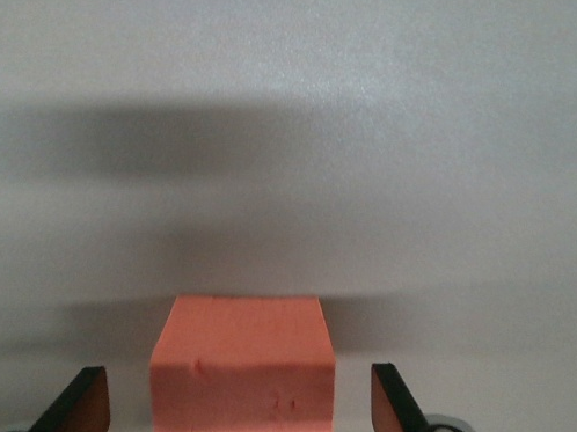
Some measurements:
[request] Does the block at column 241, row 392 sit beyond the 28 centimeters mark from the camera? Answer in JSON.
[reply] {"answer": false}
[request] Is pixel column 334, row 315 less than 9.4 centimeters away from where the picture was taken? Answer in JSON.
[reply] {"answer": false}
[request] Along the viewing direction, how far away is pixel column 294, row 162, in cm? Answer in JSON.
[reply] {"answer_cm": 18.8}
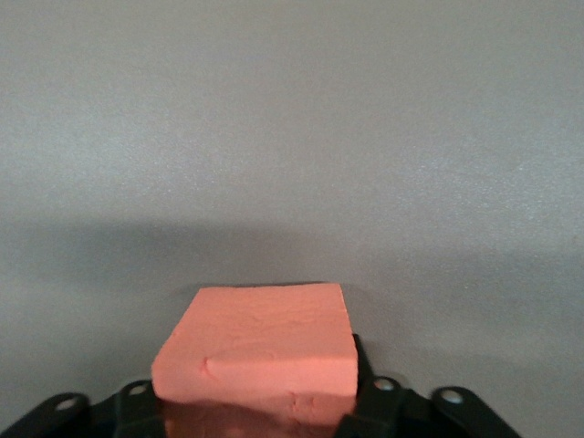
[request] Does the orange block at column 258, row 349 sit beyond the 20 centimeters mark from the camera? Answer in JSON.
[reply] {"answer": false}
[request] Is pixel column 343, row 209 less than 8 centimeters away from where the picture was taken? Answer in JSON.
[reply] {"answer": false}
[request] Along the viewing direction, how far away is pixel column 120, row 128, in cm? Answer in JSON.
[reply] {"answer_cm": 17.6}
